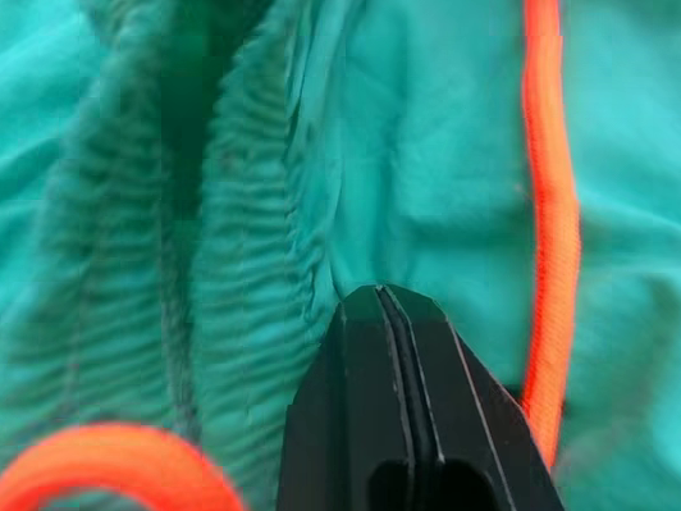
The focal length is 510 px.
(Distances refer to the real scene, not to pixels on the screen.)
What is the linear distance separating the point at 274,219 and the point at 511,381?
48 millimetres

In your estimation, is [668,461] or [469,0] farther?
[469,0]

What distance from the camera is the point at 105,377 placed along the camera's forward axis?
0.072 m

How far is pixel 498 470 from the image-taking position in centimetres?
5.6

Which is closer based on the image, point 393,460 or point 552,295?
point 393,460

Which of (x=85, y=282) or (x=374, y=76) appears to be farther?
(x=374, y=76)

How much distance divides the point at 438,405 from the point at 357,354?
1.2cm

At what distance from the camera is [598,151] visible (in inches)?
3.68

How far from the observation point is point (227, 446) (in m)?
0.073

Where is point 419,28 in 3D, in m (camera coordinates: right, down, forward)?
(0.016, -0.046, 0.102)

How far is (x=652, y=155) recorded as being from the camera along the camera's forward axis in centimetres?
9.4

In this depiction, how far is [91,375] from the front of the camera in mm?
71

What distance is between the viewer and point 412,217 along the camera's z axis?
0.093 meters

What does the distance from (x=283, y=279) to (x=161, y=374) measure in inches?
0.94

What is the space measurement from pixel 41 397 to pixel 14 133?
57 mm

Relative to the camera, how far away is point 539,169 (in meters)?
0.088

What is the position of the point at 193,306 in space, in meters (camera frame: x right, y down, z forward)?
(-0.023, 0.008, 0.078)

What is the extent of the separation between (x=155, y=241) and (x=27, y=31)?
0.231 feet

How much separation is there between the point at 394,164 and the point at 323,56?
24 mm

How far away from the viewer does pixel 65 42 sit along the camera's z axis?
0.102 meters

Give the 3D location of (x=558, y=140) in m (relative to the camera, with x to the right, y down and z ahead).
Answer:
(0.038, -0.020, 0.088)
